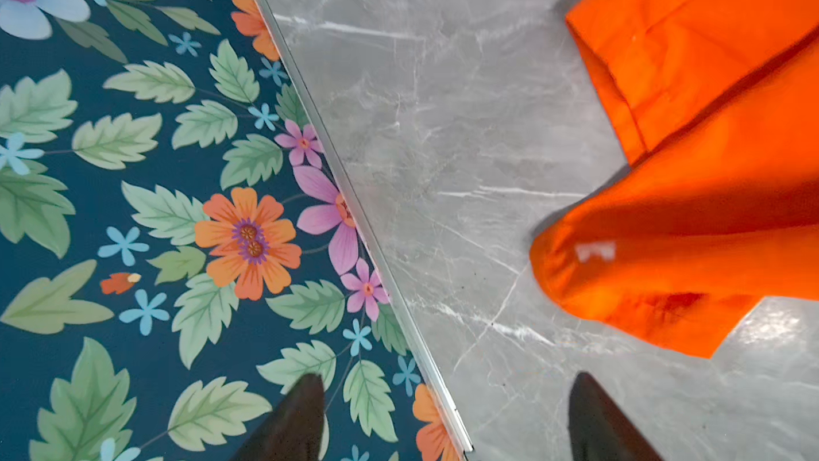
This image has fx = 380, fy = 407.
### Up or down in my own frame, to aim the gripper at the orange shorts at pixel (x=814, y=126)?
It's up in the gripper's frame.

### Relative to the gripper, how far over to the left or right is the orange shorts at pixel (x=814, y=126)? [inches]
6.7 inches to the right, more or less.

